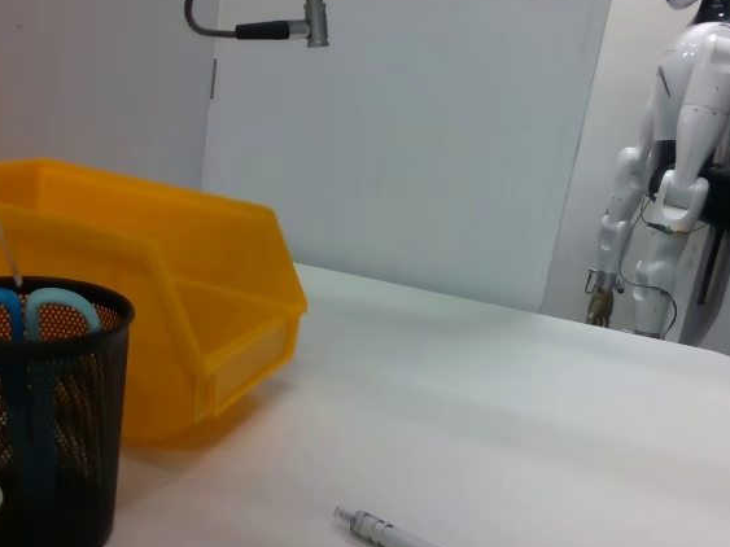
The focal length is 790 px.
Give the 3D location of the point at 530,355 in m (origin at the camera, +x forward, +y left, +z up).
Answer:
(0.694, -0.145, -0.072)

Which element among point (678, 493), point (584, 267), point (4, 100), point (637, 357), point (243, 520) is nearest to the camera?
point (243, 520)

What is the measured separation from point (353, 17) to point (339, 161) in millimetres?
150

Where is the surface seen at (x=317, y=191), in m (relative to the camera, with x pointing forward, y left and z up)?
(0.872, 0.053, 0.091)

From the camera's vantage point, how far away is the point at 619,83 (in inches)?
94.30

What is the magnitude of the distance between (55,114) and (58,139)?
0.071ft

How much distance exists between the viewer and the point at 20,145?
58.9 cm

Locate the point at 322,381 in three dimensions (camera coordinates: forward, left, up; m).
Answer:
(0.569, 0.031, -0.078)

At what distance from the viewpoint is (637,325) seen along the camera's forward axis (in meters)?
1.910

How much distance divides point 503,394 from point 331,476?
200 mm

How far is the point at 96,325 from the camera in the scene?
360 mm

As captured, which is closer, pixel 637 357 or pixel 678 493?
pixel 678 493

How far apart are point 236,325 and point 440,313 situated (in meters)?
0.289

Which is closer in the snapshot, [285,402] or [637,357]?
[285,402]

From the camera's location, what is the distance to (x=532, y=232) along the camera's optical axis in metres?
0.827

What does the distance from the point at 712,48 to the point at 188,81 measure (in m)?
1.418

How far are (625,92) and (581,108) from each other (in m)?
1.744

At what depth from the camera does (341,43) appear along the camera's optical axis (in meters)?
0.831

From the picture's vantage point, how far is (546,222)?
2.696 feet

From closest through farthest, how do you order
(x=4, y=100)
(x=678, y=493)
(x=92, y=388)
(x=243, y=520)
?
(x=92, y=388)
(x=243, y=520)
(x=678, y=493)
(x=4, y=100)

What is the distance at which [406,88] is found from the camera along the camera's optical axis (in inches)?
32.50

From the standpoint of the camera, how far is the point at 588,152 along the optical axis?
245.2 cm

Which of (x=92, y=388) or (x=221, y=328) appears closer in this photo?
(x=92, y=388)
